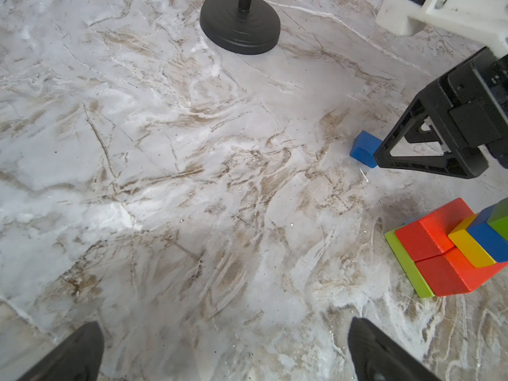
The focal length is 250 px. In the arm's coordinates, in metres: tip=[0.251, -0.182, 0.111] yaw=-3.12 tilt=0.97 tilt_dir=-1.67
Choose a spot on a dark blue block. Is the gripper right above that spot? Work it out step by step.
Dark blue block: at (366, 144)
Where the gripper would land: (200, 340)
Gap right in the picture ≈ 0.176 m
Gap up in the picture ≈ 0.179 m
Picture right, in the arm's axes = (cos(yaw), sin(yaw)) = (cos(-3.12), sin(-3.12)) = (-1.000, -0.022)
Picture up, in the arm's axes = (-sin(yaw), cos(yaw)) = (0.022, -1.000)
Move = gap right × picture right + gap up × picture up = 0.176 × (-1.000, -0.022) + 0.179 × (0.022, -1.000) = (-0.172, -0.183) m
New position = tip + move = (0.251, -0.182) + (-0.172, -0.183) = (0.079, -0.365) m
Distance to move = √((-0.172)² + (-0.183)²) = 0.251 m
Lined up (within 0.02 m)? 0.251 ≥ 0.02, so no
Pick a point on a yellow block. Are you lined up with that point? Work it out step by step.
Yellow block: at (480, 258)
Where the gripper would land: (200, 340)
Gap right in the picture ≈ 0.209 m
Gap up in the picture ≈ 0.051 m
Picture right, in the arm's axes = (cos(yaw), sin(yaw)) = (cos(-3.12), sin(-3.12)) = (-1.000, -0.022)
Picture up, in the arm's axes = (-sin(yaw), cos(yaw)) = (0.022, -1.000)
Move = gap right × picture right + gap up × picture up = 0.209 × (-1.000, -0.022) + 0.051 × (0.022, -1.000) = (-0.208, -0.056) m
New position = tip + move = (0.251, -0.182) + (-0.208, -0.056) = (0.043, -0.238) m
Distance to move = √((-0.208)² + (-0.056)²) = 0.215 m
Lined up (within 0.02 m)? 0.215 ≥ 0.02, so no
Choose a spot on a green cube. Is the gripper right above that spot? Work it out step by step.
Green cube: at (423, 290)
Where the gripper would land: (200, 340)
Gap right in the picture ≈ 0.198 m
Gap up in the picture ≈ 0.036 m
Picture right, in the arm's axes = (cos(yaw), sin(yaw)) = (cos(-3.12), sin(-3.12)) = (-1.000, -0.022)
Picture up, in the arm's axes = (-sin(yaw), cos(yaw)) = (0.022, -1.000)
Move = gap right × picture right + gap up × picture up = 0.198 × (-1.000, -0.022) + 0.036 × (0.022, -1.000) = (-0.197, -0.040) m
New position = tip + move = (0.251, -0.182) + (-0.197, -0.040) = (0.054, -0.222) m
Distance to move = √((-0.197)² + (-0.040)²) = 0.201 m
Lined up (within 0.02 m)? 0.201 ≥ 0.02, so no
